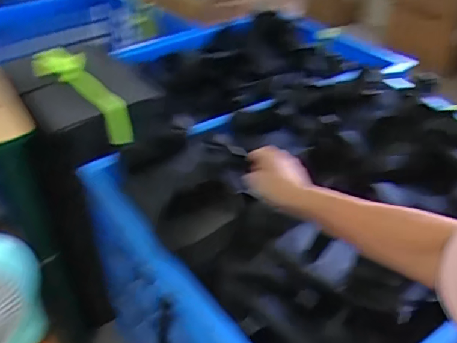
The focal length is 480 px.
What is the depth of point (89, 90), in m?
0.98
